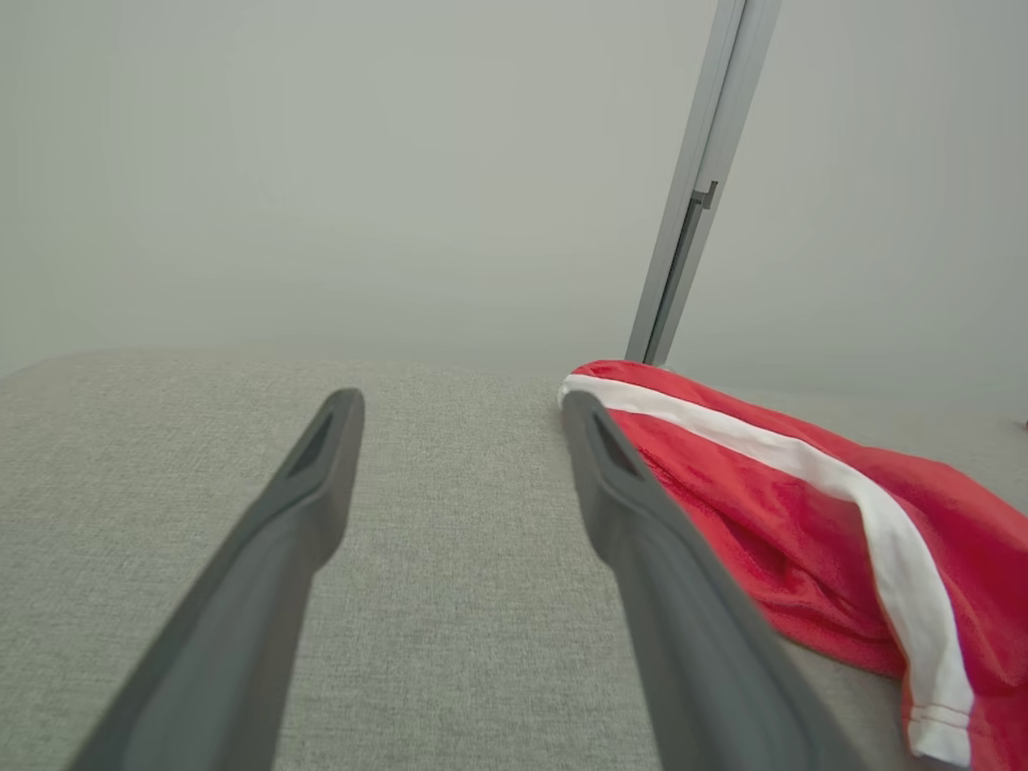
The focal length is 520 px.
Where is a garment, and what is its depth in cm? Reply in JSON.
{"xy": [892, 565], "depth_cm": 21.0}
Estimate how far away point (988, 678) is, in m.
0.179
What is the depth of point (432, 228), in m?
0.669
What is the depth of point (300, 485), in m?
0.081
